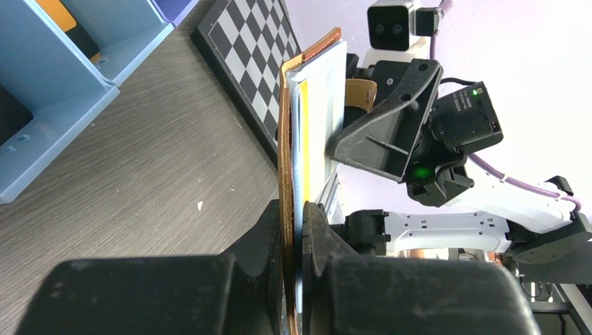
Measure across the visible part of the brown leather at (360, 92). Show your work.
Real size: about 2.5 cm
Endpoints: (358, 108), (362, 79)
Size in pixels = sqrt((362 - 358)^2 + (108 - 79)^2) = 29 px
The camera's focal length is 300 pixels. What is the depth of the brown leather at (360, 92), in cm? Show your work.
Depth = focal length * real size / size in pixels = 300 * 2.5 / 29 = 25.9 cm
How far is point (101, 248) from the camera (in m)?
0.217
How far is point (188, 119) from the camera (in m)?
0.326
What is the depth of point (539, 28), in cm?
61.9
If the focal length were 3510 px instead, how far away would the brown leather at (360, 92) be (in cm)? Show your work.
Depth = focal length * real size / size in pixels = 3510 * 2.5 / 29 = 302.6 cm
